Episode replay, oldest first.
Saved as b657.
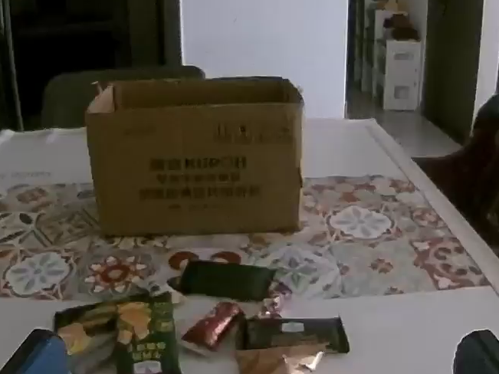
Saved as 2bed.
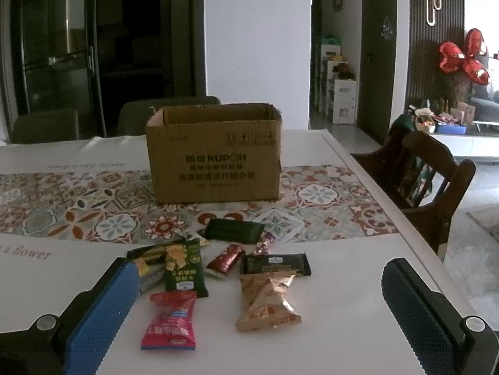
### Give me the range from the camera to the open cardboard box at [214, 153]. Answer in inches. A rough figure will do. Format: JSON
{"answer_in": 19}

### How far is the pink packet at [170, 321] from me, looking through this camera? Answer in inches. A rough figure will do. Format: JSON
{"answer_in": 11}

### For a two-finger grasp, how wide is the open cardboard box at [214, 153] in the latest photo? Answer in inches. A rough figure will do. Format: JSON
{"answer_in": 9}

